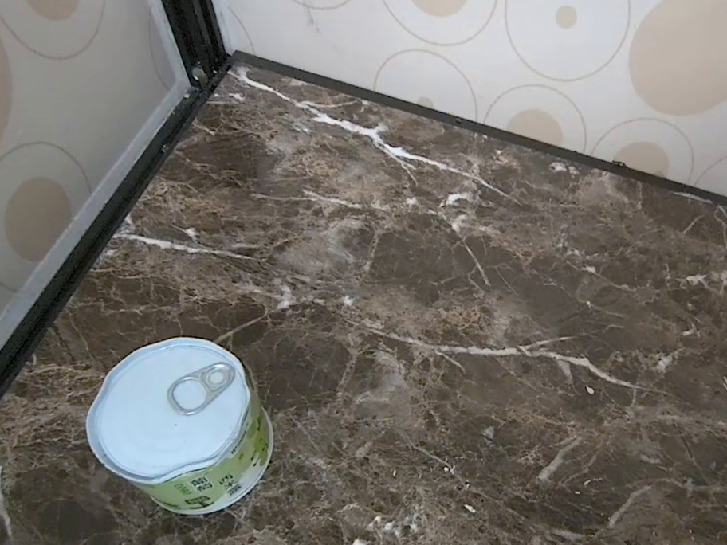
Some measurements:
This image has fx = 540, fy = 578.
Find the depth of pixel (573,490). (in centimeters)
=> About 32.1cm
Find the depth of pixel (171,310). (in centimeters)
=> About 41.2cm
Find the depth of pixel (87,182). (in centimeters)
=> About 51.7cm
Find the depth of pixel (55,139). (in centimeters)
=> About 48.0cm
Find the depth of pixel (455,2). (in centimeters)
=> About 47.7cm
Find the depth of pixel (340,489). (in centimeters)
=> About 33.4cm
